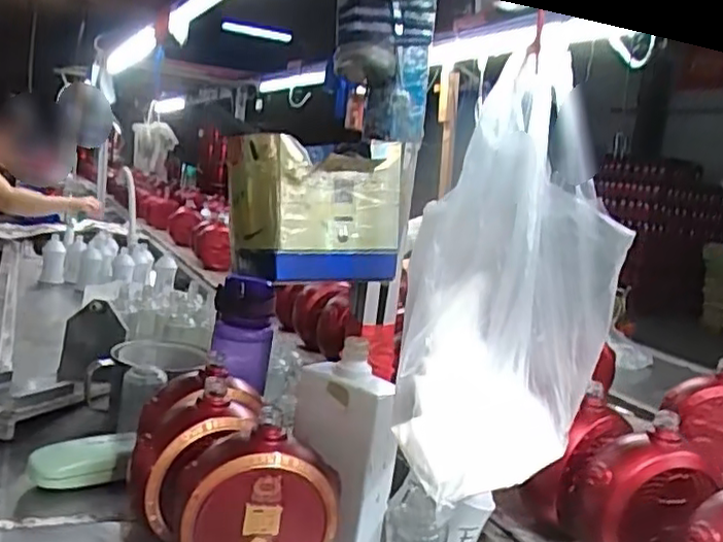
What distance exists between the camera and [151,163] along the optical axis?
2232 mm

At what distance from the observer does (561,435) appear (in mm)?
555

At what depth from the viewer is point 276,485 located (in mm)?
570

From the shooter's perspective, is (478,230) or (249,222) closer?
(478,230)

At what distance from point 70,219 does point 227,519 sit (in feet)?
7.74

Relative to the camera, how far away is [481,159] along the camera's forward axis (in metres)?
0.51

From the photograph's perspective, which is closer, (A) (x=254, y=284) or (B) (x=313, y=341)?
(A) (x=254, y=284)

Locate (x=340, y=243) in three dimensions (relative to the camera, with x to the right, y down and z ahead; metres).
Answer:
(-0.021, -0.027, 0.663)

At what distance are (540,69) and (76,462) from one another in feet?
1.99

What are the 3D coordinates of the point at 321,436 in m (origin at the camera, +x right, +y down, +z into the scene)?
(-0.039, 0.163, 0.671)

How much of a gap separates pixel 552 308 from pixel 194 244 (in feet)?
5.77

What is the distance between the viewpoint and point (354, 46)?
2.454 ft

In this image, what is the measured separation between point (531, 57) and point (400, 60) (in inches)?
9.78

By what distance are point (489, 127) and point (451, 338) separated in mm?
160

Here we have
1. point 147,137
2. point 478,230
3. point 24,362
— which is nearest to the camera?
point 478,230

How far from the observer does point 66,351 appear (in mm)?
1061

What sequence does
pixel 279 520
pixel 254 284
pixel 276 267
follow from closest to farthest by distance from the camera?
1. pixel 279 520
2. pixel 276 267
3. pixel 254 284

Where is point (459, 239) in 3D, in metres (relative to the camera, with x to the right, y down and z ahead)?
(0.073, -0.023, 0.504)

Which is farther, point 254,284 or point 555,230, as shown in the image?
point 254,284

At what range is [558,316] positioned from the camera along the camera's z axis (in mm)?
530

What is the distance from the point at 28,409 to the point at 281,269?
40.5 centimetres

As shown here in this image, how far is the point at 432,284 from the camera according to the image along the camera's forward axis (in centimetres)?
50.7

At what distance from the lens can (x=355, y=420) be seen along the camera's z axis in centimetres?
65.2
